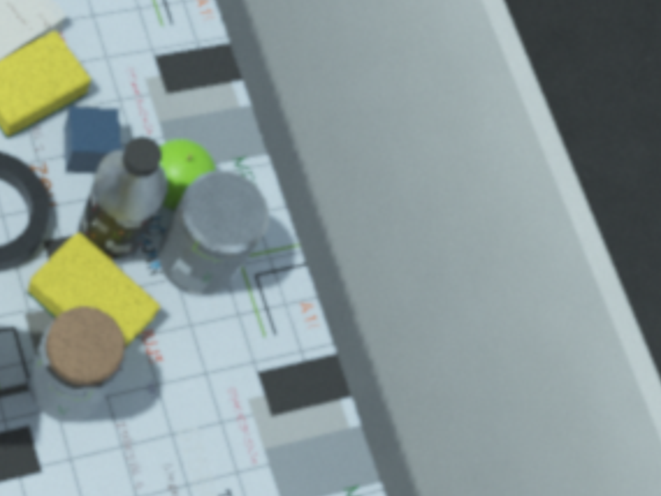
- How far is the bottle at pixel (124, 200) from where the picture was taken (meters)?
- The depth is 1.09 meters.
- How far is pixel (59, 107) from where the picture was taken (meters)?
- The depth is 1.24 meters.
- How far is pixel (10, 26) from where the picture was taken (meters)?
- The depth is 1.24 meters.
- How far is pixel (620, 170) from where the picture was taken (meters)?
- The depth is 2.40 meters.
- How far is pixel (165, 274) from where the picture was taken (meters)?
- The depth is 1.21 meters.
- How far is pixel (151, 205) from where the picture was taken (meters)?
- The depth is 1.11 meters.
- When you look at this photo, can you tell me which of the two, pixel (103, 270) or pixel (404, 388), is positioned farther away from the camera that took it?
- It's pixel (404, 388).
